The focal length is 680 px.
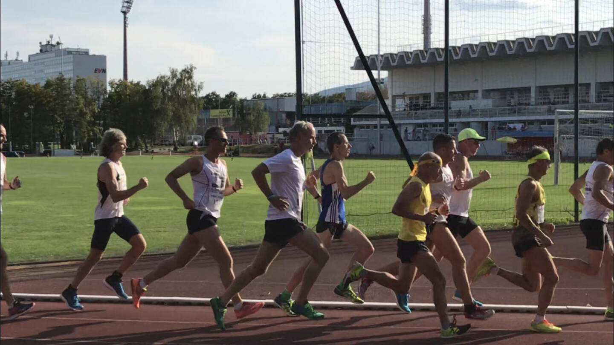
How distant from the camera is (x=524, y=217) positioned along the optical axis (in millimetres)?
6258

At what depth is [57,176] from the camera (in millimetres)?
35125

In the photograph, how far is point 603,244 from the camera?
22.2 feet

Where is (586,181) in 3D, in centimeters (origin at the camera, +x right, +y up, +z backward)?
(281, -9, -682)

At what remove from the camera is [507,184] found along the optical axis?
29.6 m

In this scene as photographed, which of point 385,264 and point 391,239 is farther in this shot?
point 391,239

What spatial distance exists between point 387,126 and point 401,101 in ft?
17.8

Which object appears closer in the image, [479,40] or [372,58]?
[372,58]

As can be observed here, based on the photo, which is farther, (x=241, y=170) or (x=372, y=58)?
(x=241, y=170)

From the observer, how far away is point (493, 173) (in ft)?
119

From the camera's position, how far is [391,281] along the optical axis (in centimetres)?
657

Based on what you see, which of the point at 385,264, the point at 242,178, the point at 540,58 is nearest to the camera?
the point at 385,264

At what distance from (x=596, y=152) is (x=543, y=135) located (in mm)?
57004

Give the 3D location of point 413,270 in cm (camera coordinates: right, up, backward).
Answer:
(100, -93, -640)

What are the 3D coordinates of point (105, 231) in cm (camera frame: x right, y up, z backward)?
(-213, -62, -717)

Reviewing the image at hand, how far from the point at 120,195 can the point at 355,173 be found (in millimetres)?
22673

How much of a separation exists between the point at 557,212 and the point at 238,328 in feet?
42.3

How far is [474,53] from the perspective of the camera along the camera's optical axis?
16.3 metres

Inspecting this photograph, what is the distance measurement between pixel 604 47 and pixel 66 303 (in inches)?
2444

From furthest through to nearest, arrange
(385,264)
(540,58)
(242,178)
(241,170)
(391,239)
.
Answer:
(540,58)
(241,170)
(242,178)
(391,239)
(385,264)

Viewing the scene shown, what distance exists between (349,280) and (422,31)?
253 inches

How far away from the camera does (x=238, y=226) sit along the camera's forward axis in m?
15.2

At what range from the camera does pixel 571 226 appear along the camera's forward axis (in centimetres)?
1429
